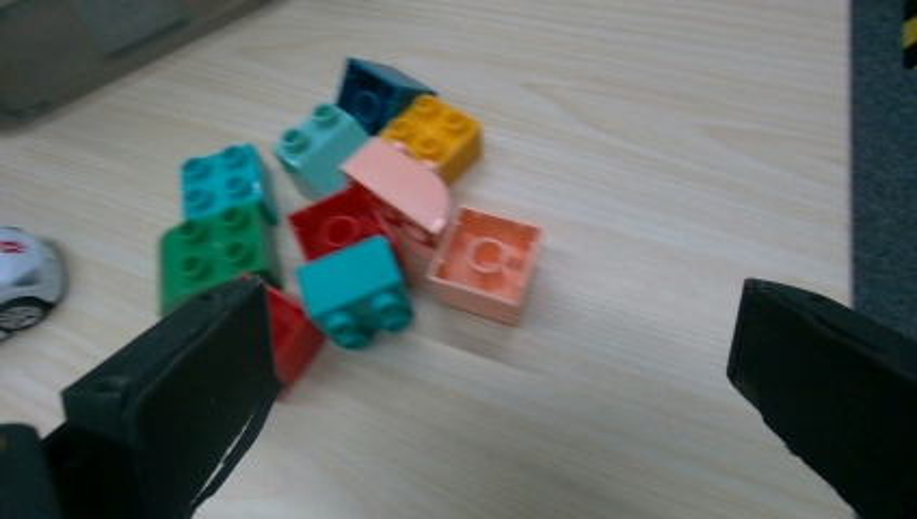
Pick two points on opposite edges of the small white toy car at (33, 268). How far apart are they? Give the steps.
True size ≈ 3.7 cm
Edge pixels: (33, 234), (33, 325)
Size in the image = 325 - 234 = 91 px
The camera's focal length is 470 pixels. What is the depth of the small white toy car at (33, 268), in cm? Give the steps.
Distance from the camera = focal length · true size / size in the image = 470 · 3.7 / 91 = 19.1 cm
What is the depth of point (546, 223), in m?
0.19
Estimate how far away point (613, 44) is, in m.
0.24
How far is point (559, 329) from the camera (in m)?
0.17
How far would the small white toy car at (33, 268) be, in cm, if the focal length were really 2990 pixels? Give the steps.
Distance from the camera = focal length · true size / size in the image = 2990 · 3.7 / 91 = 121.6 cm
